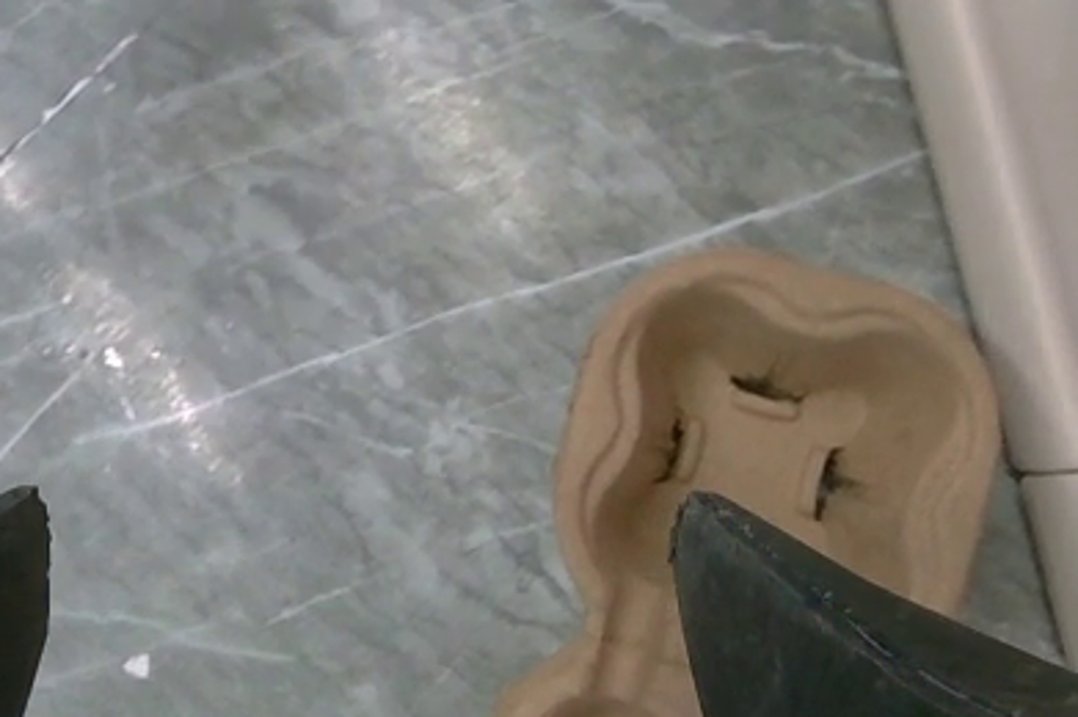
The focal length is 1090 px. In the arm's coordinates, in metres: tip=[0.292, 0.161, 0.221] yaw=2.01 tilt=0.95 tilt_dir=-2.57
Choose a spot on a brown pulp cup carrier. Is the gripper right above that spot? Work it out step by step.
Brown pulp cup carrier: pixel (811, 395)
Where the gripper would land: (501, 477)
Error right in the picture: about 0.092 m
Error up in the picture: about 0.025 m
Picture right, in the arm's axes = (cos(yaw), sin(yaw)) = (cos(2.01), sin(2.01)) = (-0.425, 0.905)
Picture up, in the arm's axes = (-sin(yaw), cos(yaw)) = (-0.905, -0.425)
Move = error right * picture right + error up * picture up = 0.092 * (-0.425, 0.905) + 0.025 * (-0.905, -0.425) = (-0.062, 0.073) m
Target = tip + move = (0.292, 0.161) + (-0.062, 0.073) = (0.230, 0.234) m
Distance to move = sqrt((-0.062)^2 + 0.073^2) = 0.096 m
Lined up (within 0.02 m)? 0.096 >= 0.02, so no
